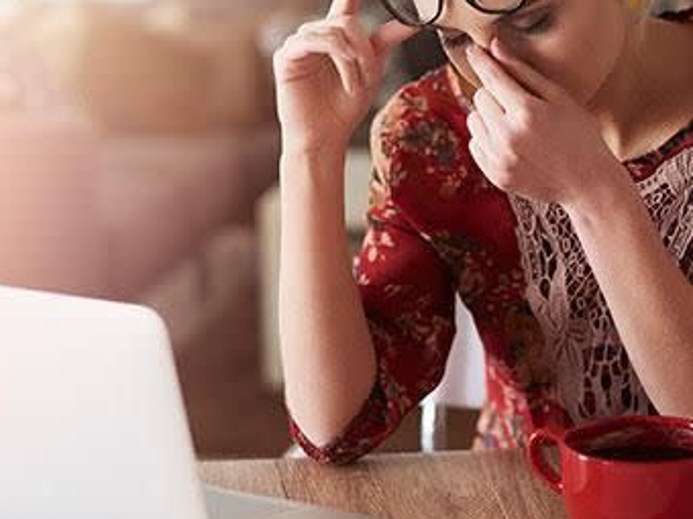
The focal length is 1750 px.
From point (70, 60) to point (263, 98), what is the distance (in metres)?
0.73

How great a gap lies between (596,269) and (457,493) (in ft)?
0.67

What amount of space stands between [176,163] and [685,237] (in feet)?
11.1

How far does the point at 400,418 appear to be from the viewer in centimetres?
140

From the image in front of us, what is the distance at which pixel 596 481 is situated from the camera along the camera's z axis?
104 centimetres

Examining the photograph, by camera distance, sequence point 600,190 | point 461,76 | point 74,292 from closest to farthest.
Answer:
point 600,190
point 461,76
point 74,292

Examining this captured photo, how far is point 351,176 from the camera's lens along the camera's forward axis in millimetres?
3913

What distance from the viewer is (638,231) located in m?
1.25

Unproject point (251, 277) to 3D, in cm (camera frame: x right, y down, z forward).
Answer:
(-28, 5, 524)

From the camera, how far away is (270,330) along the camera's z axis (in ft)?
12.7

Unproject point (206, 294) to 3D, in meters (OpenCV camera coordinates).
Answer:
(-0.39, 0.10, 4.94)

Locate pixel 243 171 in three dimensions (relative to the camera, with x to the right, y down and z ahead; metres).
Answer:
(-0.30, -0.26, 5.09)

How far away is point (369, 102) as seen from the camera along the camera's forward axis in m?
1.36

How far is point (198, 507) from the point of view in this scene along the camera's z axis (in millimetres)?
927

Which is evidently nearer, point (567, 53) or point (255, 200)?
point (567, 53)

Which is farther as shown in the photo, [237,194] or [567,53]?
[237,194]

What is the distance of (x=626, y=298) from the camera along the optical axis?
1.27m

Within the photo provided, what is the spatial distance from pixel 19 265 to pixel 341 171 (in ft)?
6.74

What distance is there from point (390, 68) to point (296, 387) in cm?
378

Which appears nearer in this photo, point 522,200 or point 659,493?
point 659,493

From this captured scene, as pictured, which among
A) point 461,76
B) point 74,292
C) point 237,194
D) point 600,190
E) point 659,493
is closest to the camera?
point 659,493

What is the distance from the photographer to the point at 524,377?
5.02 feet

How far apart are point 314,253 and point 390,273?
0.13 m
